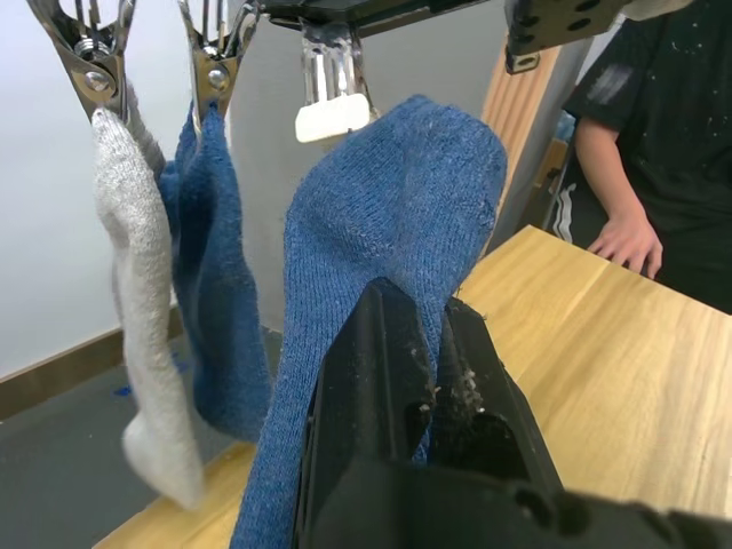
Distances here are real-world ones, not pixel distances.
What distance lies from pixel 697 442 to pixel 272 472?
293mm

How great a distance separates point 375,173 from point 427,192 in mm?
18

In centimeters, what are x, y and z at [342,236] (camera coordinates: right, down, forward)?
(-0.6, -0.9, 10.5)

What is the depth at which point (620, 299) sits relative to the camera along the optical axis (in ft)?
1.23

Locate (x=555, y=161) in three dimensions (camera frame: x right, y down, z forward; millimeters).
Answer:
(450, -267, 1060)

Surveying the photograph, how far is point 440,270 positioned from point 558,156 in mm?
1103

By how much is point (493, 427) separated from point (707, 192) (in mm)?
1012

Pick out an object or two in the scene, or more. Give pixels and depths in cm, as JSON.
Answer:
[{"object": "blue sock", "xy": [378, 262], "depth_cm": 10.1}]

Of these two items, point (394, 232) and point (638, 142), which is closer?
point (394, 232)

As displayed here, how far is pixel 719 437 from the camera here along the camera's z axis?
0.27m

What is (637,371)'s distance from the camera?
1.027ft

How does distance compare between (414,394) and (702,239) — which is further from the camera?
(702,239)

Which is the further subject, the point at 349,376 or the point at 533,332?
the point at 533,332

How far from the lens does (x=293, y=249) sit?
108mm

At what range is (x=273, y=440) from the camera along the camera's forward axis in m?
0.09

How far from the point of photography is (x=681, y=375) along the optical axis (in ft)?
1.00

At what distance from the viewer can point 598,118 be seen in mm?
857

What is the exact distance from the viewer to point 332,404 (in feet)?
0.21
